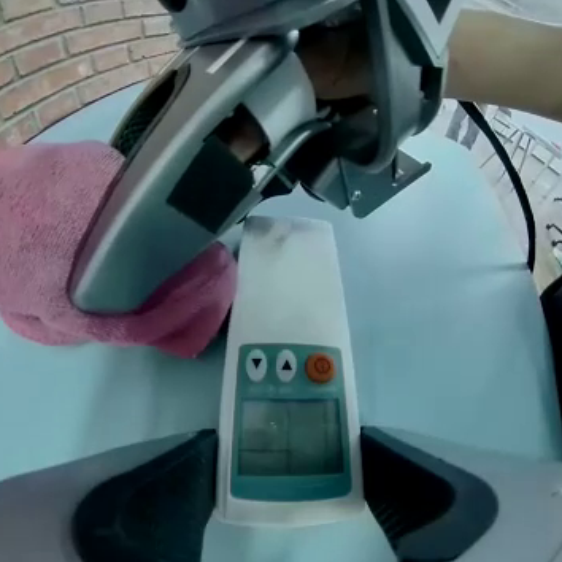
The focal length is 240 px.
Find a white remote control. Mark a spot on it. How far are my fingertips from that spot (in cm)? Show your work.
Where the fingertips would meet: at (305, 424), depth ≈ 11.0 cm
White remote control: at (288, 389), depth ≈ 9.0 cm
Forward = object depth − fingertip depth = 9.0 − 11.0 = -2.0 cm
Right of the fingertips ≈ -0.8 cm
Down from the fingertips ≈ -2.4 cm
Distance = √(forward² + right² + down²) = √((-2.0)² + (-0.8)² + (-2.4)²) = 3.2 cm
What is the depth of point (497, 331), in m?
0.145
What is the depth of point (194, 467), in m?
0.064
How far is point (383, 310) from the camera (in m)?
0.138
